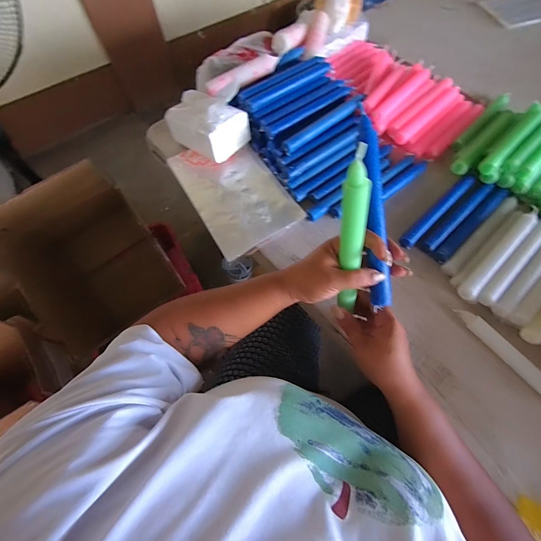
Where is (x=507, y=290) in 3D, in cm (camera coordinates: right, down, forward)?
(33.1, 2.8, 38.9)

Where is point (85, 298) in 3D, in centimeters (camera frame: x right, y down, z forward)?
(-64.1, 9.7, 96.7)

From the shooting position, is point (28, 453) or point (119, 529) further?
point (28, 453)

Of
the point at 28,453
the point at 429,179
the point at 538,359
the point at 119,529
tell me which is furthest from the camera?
the point at 429,179

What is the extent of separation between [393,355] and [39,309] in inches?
41.59

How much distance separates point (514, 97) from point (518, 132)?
287mm

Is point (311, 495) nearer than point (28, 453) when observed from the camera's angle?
No

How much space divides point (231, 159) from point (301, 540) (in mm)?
530

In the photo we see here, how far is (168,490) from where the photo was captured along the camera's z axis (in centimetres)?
17.4

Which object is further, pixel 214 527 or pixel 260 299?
pixel 260 299

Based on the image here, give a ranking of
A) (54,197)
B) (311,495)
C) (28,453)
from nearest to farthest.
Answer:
(28,453) < (311,495) < (54,197)

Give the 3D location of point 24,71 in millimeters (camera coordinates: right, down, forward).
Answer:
(-1157, -938, 1312)

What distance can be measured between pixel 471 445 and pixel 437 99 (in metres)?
0.612

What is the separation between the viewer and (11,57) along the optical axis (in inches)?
25.83

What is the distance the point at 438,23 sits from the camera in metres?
0.791

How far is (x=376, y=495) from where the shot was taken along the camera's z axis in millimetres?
218

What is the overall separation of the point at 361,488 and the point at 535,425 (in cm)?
27.9

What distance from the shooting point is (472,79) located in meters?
0.722

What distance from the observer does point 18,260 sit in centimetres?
76.9

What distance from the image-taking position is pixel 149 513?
0.162 meters

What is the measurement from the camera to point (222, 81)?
1.730 feet

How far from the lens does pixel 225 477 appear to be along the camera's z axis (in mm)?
195

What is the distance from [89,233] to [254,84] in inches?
26.02
